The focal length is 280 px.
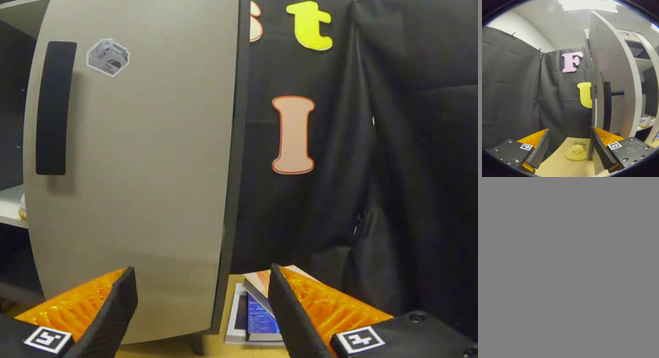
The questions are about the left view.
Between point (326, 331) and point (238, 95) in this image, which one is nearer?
point (326, 331)

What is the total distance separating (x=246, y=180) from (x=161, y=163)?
2.152 ft

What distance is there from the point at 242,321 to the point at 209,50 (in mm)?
638

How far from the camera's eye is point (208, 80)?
0.297 metres

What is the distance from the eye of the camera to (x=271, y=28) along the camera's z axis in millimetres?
877

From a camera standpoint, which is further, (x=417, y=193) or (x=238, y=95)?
(x=417, y=193)

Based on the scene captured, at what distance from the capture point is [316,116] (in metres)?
0.941

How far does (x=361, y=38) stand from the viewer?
891 millimetres

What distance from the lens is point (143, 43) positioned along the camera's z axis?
0.854 ft

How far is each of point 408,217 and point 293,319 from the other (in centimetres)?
86.1

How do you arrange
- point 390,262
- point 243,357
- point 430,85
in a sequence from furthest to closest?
point 390,262 > point 430,85 > point 243,357

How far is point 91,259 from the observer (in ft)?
0.933

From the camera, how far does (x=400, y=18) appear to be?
667 millimetres

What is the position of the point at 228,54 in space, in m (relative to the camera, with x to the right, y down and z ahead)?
(-0.009, -0.174, 0.301)

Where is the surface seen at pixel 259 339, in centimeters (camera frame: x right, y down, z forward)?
(5.9, 41.1, 51.0)

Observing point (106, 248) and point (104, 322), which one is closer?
point (104, 322)

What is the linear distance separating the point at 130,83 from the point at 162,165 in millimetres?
114

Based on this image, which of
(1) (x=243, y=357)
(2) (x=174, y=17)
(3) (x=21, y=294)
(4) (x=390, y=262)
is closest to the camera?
(2) (x=174, y=17)

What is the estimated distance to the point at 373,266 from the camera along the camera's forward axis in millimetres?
898

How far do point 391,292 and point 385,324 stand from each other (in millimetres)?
974

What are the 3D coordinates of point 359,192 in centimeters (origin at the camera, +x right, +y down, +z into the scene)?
(46.6, 6.8, 97.3)

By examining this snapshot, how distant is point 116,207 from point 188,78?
0.189 meters

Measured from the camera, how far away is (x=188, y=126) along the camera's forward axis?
0.298m
